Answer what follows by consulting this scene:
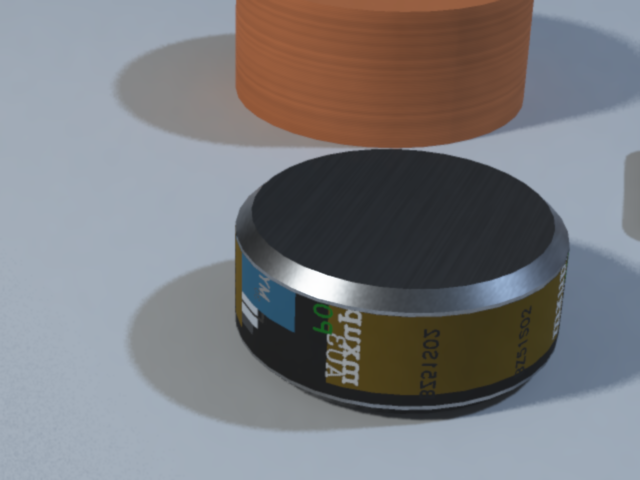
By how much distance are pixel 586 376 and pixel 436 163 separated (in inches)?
2.81

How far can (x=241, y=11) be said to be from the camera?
1.643ft

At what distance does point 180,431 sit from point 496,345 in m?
0.08

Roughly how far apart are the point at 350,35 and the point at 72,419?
0.18m

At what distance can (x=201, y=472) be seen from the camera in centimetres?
32.8

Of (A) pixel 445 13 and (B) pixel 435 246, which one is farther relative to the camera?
(A) pixel 445 13

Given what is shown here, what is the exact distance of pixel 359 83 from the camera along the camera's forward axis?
475mm

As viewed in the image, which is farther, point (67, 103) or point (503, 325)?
point (67, 103)

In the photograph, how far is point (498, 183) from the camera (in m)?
0.38

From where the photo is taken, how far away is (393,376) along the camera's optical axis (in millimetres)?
341

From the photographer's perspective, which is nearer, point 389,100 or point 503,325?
point 503,325

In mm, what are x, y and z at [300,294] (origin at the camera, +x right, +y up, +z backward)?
(-5, -13, -340)

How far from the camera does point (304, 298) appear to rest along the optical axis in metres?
0.34

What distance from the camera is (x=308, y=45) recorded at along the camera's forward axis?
1.561ft

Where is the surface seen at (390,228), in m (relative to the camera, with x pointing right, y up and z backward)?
(0.018, 0.003, -0.360)

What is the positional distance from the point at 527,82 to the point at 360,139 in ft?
0.29

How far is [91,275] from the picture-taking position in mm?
405
